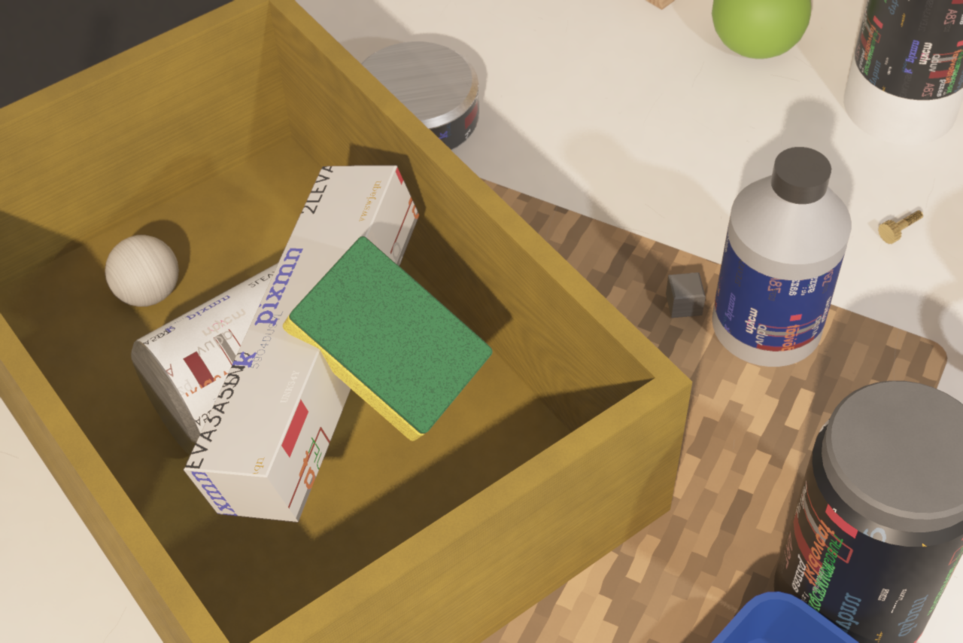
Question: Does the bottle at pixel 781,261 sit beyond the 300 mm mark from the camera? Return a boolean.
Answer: True

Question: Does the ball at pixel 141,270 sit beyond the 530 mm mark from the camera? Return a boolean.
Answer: True

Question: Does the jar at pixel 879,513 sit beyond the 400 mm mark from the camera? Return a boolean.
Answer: True

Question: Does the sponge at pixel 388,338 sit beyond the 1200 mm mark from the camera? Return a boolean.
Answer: False

